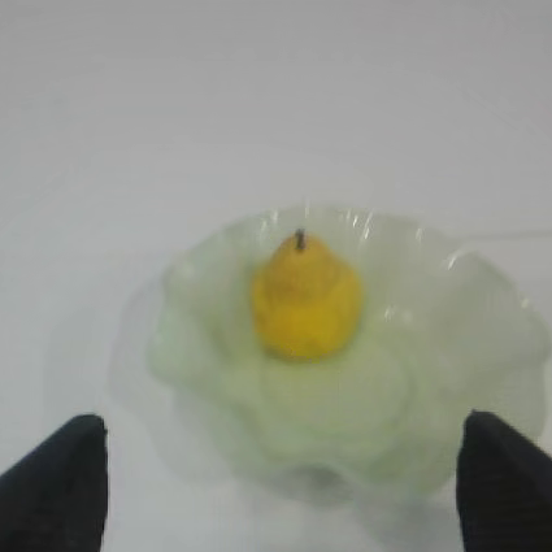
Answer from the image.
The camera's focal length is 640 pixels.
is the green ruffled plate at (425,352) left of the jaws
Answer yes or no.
no

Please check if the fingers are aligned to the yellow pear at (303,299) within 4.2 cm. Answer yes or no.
no

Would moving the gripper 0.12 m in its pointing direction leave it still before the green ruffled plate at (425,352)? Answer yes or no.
yes

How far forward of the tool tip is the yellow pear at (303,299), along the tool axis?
9 in

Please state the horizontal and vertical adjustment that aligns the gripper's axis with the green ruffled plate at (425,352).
right: 4 in / down: 5 in

